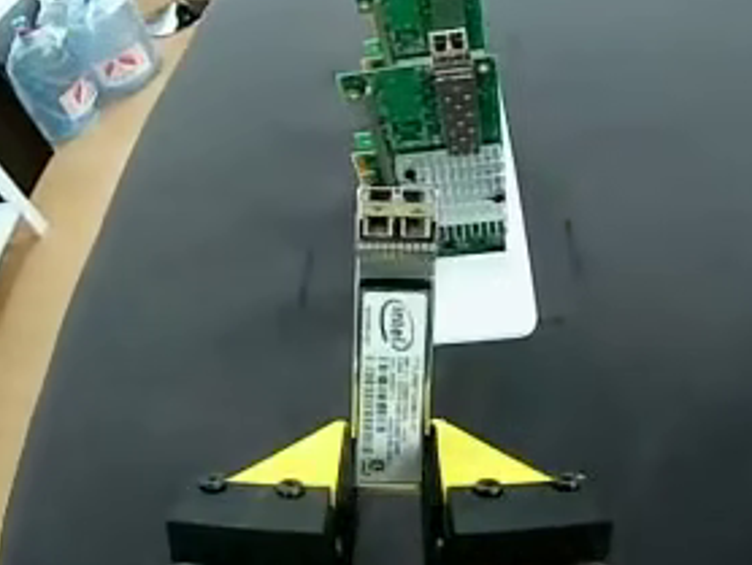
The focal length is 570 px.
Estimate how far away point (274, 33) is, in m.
0.56
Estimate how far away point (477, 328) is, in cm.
30.4
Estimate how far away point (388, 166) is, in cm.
25.5
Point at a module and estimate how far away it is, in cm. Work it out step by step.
Location: (423, 90)
Endpoints: (353, 104), (500, 79)
Size in pixels = sqrt((500 - 353)**2 + (104 - 79)**2) = 149 px
Actual size ~ 6.0 cm
Distance from the camera = focal length * actual size / size in pixels = 570 * 6.0 / 149 = 23.0 cm
